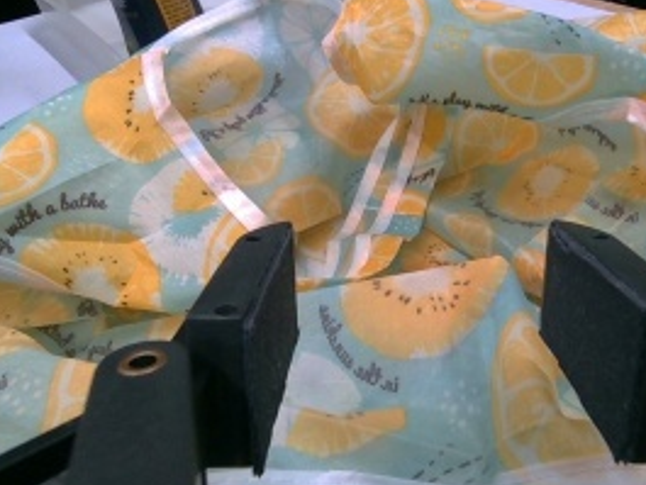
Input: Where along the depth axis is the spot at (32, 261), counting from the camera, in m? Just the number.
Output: 0.180
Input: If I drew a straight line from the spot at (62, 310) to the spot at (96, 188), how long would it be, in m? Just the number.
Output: 0.043
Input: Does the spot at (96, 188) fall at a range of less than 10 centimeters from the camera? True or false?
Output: false
